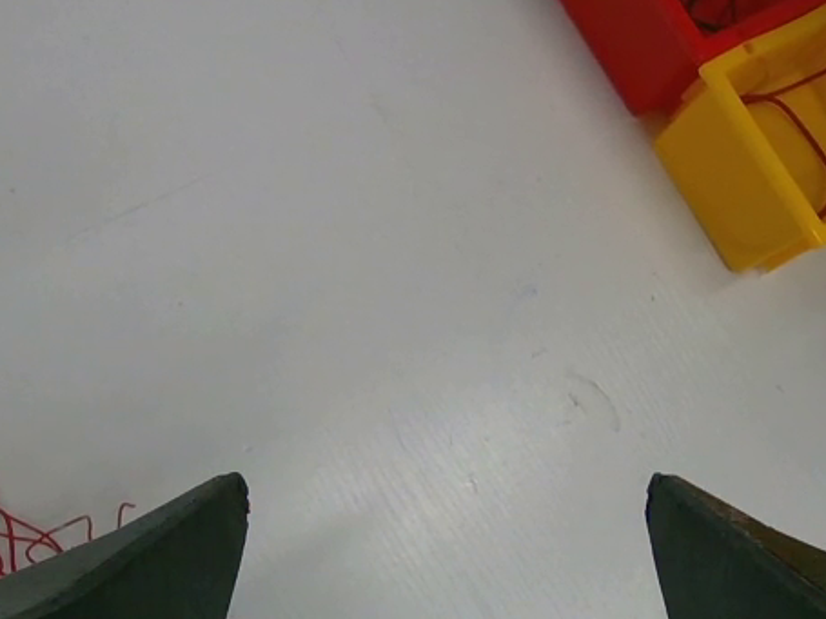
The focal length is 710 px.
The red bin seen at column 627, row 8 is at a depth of forty-one centimetres.
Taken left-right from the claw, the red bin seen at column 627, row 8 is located ten centimetres right.
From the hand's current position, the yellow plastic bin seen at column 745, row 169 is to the right.
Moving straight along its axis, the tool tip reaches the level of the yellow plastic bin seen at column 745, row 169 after twenty-seven centimetres.
